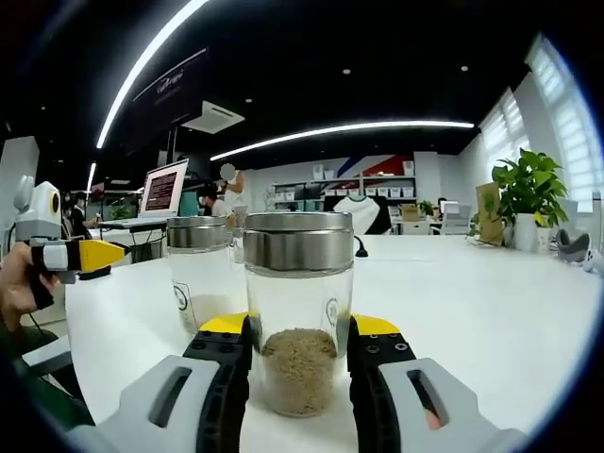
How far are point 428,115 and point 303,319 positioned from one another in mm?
4216

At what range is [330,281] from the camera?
0.260ft

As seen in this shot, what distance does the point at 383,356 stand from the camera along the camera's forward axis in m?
0.06

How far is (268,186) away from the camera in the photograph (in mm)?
5816

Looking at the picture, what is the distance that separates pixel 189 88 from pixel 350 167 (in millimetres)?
4924

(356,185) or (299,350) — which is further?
(356,185)

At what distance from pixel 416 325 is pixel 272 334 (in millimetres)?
181

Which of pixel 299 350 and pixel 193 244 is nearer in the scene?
pixel 299 350

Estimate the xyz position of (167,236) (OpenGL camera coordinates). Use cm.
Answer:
(-10.3, -0.8, -13.1)

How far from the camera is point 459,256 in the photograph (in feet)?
1.43

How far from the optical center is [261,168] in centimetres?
582.5

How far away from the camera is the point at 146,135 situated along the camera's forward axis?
637mm

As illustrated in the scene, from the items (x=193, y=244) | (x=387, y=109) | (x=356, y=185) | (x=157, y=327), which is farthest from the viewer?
(x=356, y=185)

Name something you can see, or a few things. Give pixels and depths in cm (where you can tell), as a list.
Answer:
- bottle (298, 311): 7.7 cm
- table (491, 302)

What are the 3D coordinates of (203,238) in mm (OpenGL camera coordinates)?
(-70, -9, -133)

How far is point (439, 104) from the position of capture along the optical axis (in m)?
2.32

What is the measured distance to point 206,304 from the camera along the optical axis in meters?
0.13

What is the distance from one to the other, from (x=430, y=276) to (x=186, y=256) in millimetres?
397
